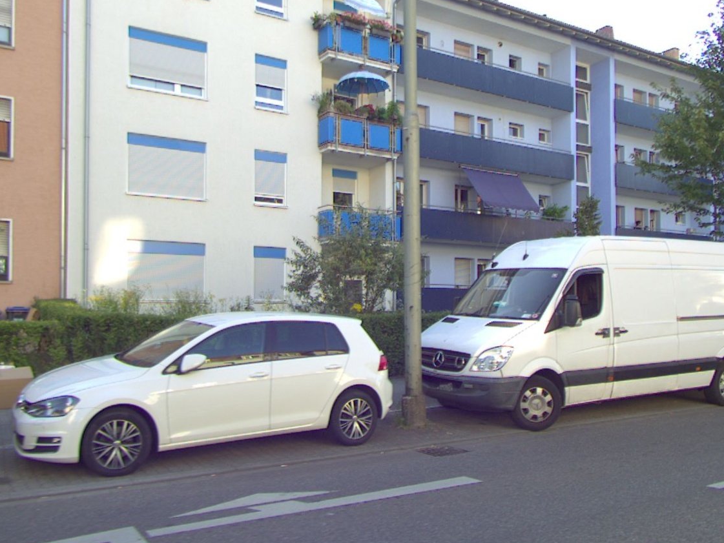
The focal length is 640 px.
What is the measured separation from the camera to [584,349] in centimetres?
888

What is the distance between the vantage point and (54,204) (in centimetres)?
1624

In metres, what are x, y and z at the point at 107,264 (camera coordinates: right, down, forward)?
(-6.89, -0.19, 16.89)

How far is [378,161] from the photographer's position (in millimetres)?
22195

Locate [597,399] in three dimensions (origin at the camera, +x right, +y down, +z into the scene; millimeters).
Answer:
(3778, 1998, 10404)

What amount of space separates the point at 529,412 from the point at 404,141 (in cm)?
377

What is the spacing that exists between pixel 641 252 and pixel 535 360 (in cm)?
279

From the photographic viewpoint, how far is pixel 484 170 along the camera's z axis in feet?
80.8

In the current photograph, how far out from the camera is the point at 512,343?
8221 mm

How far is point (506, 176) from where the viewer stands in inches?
987

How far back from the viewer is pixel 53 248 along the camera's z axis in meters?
16.2

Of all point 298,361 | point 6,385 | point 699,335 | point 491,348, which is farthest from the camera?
point 699,335

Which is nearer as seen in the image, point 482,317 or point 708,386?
point 482,317

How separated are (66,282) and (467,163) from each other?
14769mm

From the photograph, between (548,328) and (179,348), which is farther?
(548,328)

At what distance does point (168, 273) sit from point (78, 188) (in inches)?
127

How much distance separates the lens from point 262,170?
1959 centimetres

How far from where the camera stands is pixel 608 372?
9092 mm

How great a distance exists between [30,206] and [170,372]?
12.1 m

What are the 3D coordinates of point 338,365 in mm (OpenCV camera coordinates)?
(-267, 1023, 7158)

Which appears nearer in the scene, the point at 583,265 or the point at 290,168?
the point at 583,265

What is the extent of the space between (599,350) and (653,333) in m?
1.22

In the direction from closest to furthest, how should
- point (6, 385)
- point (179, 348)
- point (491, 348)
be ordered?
point (179, 348) < point (491, 348) < point (6, 385)
